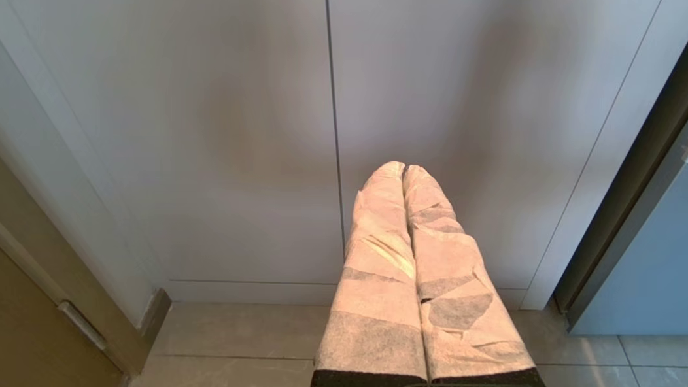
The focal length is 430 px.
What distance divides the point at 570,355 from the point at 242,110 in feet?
3.14

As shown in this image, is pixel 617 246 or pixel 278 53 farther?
pixel 617 246

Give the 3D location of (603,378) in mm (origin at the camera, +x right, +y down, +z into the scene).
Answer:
(618, 441, 1002)

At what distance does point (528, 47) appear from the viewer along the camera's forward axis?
2.086 feet

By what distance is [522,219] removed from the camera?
890 millimetres

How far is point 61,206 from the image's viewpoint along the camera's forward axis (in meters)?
0.78

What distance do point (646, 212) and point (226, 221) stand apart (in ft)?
2.69

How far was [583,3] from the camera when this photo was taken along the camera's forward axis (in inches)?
23.09

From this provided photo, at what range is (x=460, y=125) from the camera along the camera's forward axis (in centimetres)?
74.0

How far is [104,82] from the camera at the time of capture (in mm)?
710

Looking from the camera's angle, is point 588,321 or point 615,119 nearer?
point 615,119

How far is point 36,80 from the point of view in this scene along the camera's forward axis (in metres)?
0.71

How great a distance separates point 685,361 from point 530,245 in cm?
52.3

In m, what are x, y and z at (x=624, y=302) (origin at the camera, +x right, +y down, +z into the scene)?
(0.632, 0.248, 0.950)

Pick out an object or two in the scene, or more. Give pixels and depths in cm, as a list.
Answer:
- cabinet doors [207,126]: 76.6 cm

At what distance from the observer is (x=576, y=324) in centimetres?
102.5

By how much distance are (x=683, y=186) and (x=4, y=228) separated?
1066 mm

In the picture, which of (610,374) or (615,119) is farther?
(610,374)
